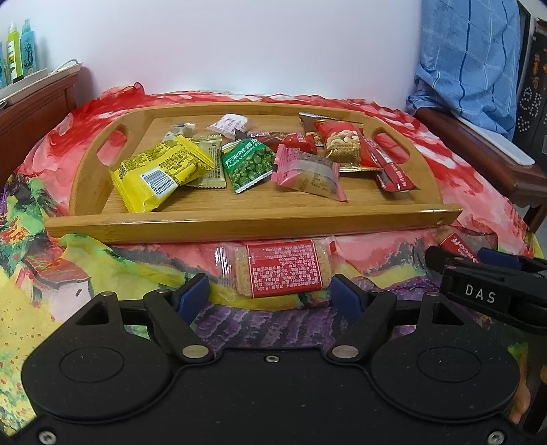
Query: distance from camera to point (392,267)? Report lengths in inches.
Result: 7 inches
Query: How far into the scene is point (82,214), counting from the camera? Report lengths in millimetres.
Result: 161 millimetres
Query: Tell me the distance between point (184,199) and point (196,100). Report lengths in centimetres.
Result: 33 centimetres
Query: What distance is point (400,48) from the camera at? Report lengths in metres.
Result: 0.53 metres
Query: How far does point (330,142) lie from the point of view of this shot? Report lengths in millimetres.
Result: 248 millimetres
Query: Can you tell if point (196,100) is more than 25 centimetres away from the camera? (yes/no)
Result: Yes
